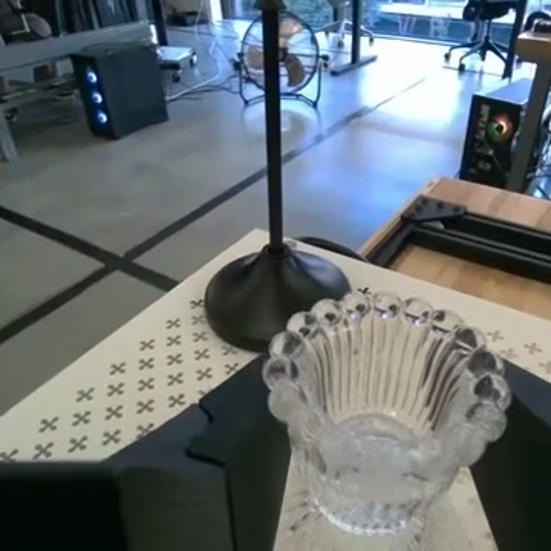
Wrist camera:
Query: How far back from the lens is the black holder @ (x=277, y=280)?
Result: About 21.9 cm
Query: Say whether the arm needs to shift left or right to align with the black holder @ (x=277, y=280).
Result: Left
